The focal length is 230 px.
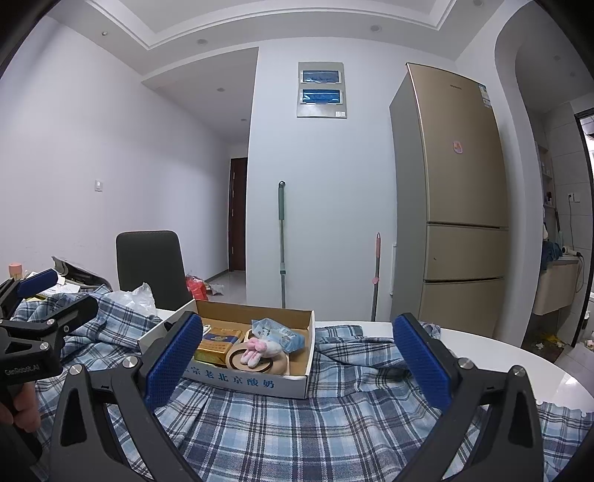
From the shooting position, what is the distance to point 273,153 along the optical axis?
4.464ft

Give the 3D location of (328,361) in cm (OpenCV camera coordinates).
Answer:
(4.9, 17.2, 31.3)

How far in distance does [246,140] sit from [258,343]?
13.812ft

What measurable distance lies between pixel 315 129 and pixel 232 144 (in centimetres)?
321.4

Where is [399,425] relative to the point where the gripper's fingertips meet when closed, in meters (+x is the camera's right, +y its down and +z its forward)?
(0.107, 0.150, 0.037)

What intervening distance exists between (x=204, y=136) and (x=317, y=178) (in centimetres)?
256.3

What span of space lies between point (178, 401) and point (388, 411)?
23.9 cm

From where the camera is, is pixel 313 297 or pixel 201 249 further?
pixel 201 249

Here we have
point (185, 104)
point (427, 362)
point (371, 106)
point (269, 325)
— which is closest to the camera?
point (427, 362)

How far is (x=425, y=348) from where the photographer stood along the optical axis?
76 mm

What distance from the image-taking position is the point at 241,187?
404.1cm

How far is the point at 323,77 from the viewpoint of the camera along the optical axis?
1.258 metres

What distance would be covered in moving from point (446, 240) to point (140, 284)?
1433mm

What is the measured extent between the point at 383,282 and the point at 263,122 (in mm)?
1304

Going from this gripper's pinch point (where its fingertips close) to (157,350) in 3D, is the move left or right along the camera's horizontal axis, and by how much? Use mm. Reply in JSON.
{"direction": "left", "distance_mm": 56}

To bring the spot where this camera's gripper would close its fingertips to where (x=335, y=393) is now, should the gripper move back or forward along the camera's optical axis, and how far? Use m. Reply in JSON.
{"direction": "forward", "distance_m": 0.106}

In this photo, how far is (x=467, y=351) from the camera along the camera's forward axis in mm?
283

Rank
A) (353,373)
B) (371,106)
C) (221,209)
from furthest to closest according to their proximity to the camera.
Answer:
(221,209) → (371,106) → (353,373)

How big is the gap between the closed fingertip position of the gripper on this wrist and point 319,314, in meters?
1.354

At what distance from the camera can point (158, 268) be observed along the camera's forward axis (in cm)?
96.9

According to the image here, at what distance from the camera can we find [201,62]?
4.675 ft

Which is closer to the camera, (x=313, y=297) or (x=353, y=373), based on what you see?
(x=353, y=373)

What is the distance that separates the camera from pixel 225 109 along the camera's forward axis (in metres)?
2.531

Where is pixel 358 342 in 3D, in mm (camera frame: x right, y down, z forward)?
(93, 143, 313)

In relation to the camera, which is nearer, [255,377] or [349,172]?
[255,377]

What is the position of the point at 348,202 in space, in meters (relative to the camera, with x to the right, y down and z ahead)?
(0.319, -0.275, 1.336)

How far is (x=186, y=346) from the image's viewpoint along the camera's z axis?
0.088 metres
